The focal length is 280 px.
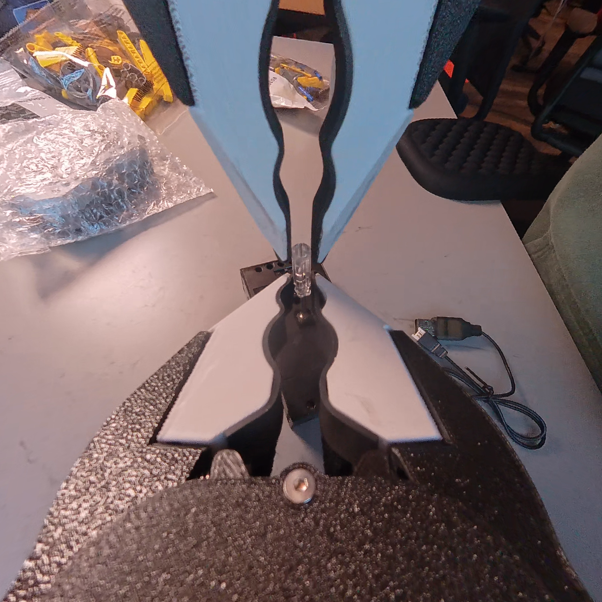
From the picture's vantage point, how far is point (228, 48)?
7.1 centimetres

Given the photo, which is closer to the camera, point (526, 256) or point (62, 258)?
point (62, 258)

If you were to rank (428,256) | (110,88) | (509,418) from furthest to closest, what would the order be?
(110,88), (428,256), (509,418)

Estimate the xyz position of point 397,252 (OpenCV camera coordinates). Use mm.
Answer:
(85, -42, 245)

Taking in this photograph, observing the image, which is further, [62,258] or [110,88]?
[110,88]

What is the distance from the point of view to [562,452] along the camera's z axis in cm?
16.9

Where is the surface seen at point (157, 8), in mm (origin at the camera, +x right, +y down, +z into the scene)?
(-32, -65, 65)

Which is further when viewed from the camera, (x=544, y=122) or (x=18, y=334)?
(x=544, y=122)

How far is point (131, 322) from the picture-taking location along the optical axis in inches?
7.51

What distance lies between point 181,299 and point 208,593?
0.184 metres

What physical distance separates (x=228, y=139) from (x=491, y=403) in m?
0.202

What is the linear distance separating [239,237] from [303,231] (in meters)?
0.055

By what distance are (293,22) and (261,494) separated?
25.87 inches

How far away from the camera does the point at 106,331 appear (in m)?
0.186

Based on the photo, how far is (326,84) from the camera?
0.383 meters

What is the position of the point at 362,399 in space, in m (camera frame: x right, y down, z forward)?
(0.016, 0.026, 0.072)

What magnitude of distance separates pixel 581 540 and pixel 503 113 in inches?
106.82

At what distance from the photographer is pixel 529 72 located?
95.71 inches

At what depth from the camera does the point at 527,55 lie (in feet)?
8.170

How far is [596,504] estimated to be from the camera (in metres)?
0.155

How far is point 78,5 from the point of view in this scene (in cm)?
33.0

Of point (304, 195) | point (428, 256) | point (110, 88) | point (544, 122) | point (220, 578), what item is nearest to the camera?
point (220, 578)

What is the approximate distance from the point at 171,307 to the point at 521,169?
0.372 metres
